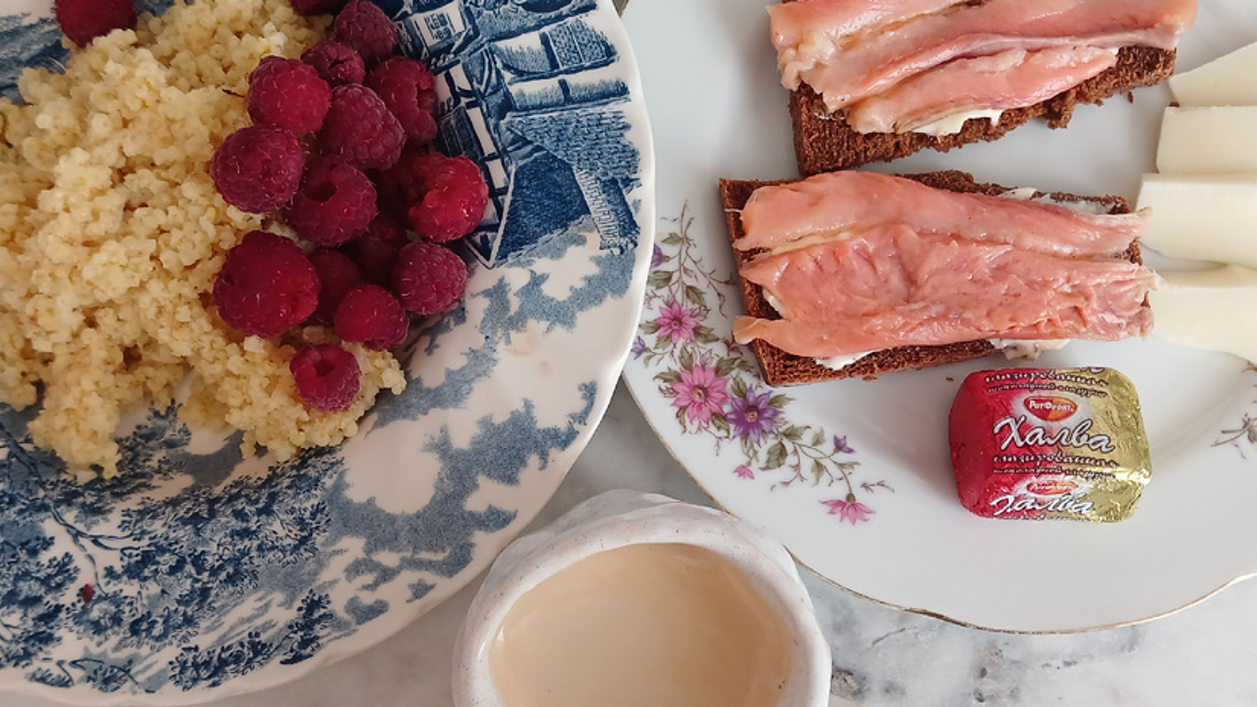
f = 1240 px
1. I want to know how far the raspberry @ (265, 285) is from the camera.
24cm
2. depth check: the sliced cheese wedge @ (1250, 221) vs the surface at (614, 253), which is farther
The sliced cheese wedge @ (1250, 221)
